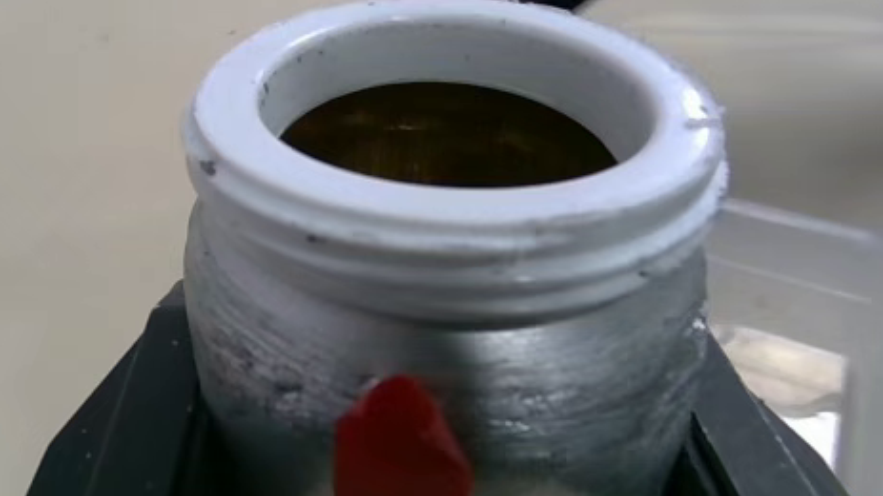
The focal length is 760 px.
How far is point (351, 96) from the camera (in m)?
0.071
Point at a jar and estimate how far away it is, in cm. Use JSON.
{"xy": [529, 283], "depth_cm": 5.1}
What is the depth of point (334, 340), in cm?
5.5
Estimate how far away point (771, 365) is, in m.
0.240
